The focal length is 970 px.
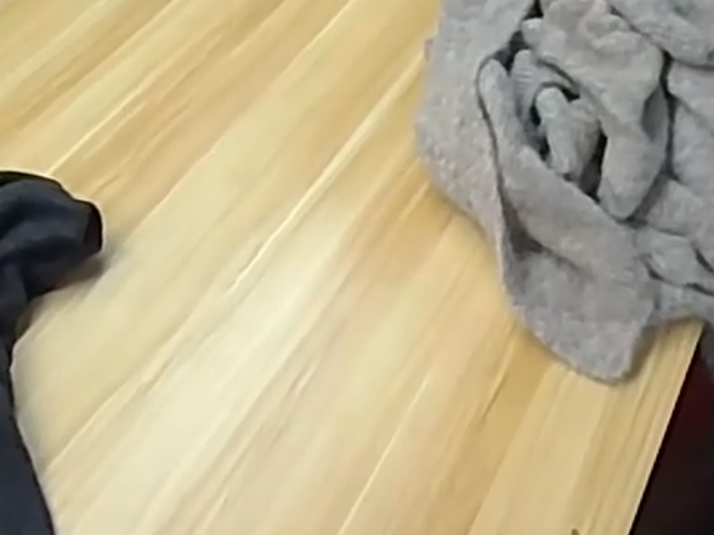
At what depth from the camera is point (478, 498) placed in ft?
2.599

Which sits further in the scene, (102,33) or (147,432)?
(102,33)

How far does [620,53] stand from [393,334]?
14.58 inches

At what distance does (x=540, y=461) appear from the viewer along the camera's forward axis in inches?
32.09

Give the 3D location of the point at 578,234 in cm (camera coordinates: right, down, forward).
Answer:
(20.1, -3.1, 89.3)

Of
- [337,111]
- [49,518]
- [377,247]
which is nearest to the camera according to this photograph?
[49,518]

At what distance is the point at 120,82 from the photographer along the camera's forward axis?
1169 mm

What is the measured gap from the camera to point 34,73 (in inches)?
46.62

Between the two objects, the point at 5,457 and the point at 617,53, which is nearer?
the point at 5,457

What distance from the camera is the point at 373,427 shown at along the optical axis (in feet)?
2.740

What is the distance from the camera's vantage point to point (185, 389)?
86.8 cm

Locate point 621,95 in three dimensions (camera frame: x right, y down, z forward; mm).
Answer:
(249, -163, 921)

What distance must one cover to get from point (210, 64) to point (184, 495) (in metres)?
0.593

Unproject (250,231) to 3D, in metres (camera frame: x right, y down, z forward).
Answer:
(-0.111, -0.038, 0.998)

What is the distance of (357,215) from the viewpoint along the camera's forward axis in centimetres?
100.5

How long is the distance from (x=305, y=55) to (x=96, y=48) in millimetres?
271

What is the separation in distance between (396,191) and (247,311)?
0.213 metres

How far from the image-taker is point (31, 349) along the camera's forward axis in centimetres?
89.4

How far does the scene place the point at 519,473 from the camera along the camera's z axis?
80.7 centimetres

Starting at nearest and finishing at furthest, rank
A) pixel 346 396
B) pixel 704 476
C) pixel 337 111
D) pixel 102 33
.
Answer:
pixel 346 396, pixel 337 111, pixel 102 33, pixel 704 476

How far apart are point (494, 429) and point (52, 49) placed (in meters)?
0.760

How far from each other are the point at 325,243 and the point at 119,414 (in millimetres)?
270

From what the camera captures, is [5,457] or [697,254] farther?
[697,254]
